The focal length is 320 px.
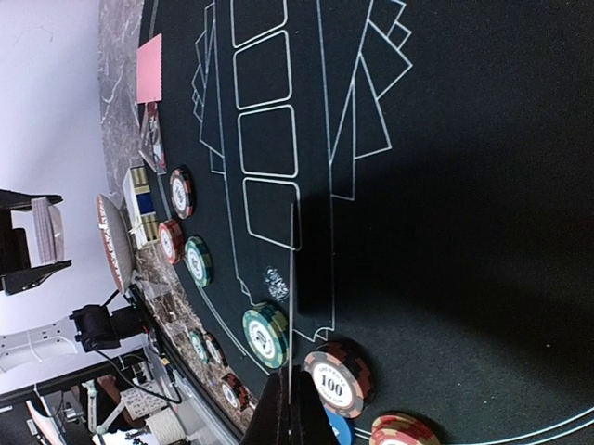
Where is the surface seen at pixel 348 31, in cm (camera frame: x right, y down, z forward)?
(2.2, -7.0, 10.0)

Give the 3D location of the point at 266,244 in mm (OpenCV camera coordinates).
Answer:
(-12, 12, 173)

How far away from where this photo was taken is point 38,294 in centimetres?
60.2

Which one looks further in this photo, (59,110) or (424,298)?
(59,110)

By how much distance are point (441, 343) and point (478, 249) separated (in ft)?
0.127

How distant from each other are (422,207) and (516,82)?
0.049 meters

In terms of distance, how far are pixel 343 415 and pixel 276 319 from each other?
6.6 cm

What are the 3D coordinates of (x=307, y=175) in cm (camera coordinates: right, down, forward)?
(0.8, -2.0, 13.6)

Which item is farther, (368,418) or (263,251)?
(263,251)

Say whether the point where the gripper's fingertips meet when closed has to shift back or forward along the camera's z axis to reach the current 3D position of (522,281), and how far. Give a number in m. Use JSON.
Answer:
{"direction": "back", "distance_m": 0.019}

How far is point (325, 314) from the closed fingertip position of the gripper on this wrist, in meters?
0.057

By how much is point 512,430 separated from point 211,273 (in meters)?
0.220

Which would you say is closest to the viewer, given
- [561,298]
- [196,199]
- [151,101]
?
[561,298]

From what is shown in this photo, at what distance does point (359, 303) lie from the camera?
129 millimetres

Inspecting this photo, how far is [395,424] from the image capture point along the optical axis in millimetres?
118

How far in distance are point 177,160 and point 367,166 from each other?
18.6cm

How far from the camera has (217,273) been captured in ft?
0.767

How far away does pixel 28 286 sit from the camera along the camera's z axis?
0.248 meters

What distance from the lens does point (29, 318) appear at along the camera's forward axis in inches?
23.39

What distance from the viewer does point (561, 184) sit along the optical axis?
6.1 cm

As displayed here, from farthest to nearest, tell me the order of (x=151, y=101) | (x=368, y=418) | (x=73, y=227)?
1. (x=73, y=227)
2. (x=151, y=101)
3. (x=368, y=418)

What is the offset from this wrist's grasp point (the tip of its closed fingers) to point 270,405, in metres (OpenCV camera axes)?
(-0.005, -0.006, -0.023)

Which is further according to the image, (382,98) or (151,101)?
(151,101)

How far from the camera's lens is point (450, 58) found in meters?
0.076

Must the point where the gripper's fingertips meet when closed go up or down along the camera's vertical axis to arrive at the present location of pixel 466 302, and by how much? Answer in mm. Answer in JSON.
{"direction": "up", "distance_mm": 26}

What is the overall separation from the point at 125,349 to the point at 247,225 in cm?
80.2

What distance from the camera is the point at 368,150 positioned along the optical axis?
0.356 feet
